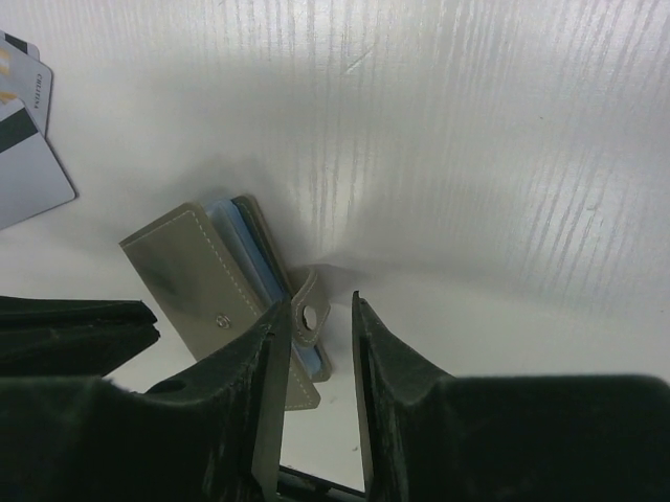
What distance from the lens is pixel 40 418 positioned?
0.032 metres

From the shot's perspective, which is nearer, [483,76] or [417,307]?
[483,76]

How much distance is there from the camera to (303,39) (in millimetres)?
153

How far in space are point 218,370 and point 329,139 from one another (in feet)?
0.360

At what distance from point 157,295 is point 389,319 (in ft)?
0.368

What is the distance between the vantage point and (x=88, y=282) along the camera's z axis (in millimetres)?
244

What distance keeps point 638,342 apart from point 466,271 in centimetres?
7.2

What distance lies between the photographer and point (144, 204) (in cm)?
20.7

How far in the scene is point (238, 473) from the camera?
68 mm

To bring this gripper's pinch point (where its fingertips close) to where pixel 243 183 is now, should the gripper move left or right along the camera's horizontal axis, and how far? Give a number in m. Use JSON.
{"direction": "left", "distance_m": 0.037}

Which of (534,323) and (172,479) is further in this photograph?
(534,323)

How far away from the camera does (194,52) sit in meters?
0.168

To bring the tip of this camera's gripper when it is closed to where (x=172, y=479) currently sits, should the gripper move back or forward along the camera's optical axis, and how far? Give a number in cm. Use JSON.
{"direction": "back", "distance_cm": 9.9}

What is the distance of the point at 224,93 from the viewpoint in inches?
6.74

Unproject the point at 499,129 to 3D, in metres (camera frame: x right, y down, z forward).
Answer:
(0.058, -0.044, 0.146)

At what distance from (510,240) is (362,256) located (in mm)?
61

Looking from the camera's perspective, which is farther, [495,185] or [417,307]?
[417,307]

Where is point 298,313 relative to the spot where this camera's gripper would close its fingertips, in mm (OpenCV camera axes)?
(-9, 3, 8)

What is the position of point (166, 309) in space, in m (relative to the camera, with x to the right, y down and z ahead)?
(-0.083, 0.027, 0.199)

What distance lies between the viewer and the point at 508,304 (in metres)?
0.171

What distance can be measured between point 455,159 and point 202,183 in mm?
114

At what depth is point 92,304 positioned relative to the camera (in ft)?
0.497

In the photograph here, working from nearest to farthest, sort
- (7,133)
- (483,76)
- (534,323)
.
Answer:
(483,76) → (534,323) → (7,133)

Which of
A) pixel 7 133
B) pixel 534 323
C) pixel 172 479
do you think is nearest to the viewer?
pixel 172 479

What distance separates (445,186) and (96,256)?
7.72 inches

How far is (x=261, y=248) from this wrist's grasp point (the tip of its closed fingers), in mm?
50

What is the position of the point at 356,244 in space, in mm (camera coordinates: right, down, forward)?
(8, -4, 181)
